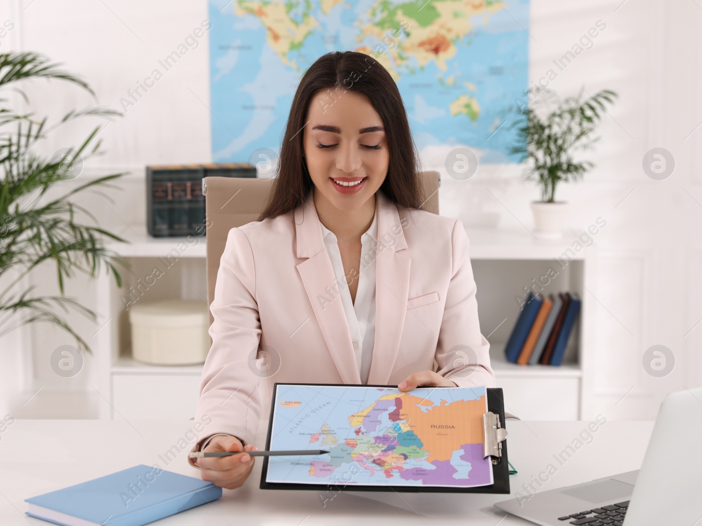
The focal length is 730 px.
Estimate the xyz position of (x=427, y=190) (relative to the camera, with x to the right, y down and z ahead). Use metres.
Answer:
(0.20, -0.19, 1.90)

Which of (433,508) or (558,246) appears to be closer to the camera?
(433,508)

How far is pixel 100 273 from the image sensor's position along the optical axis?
2.95 m

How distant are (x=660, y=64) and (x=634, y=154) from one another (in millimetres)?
391

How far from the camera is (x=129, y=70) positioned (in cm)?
313

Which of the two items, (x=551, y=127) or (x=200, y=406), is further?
(x=551, y=127)

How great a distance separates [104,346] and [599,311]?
2097mm

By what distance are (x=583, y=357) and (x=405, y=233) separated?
4.76 feet

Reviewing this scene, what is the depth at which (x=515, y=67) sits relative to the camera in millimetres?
3092

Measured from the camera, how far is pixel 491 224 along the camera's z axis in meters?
3.19

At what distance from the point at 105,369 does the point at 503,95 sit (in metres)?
1.99

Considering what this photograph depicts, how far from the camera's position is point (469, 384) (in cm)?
145

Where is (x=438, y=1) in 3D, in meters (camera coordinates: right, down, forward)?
(0.37, -1.11, 3.09)

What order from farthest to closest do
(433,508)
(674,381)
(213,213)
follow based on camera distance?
(674,381) → (213,213) → (433,508)

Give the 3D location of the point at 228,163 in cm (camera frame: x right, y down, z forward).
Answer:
(-53, -43, 318)

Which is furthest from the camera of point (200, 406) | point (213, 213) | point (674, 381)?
point (674, 381)

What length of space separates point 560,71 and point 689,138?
0.63 meters

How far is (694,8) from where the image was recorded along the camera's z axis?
120 inches

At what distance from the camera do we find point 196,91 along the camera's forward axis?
3.15 meters

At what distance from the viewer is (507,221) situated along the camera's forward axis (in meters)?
3.18

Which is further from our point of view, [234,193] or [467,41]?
[467,41]

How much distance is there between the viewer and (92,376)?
10.7ft

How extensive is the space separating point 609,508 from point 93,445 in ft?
2.92
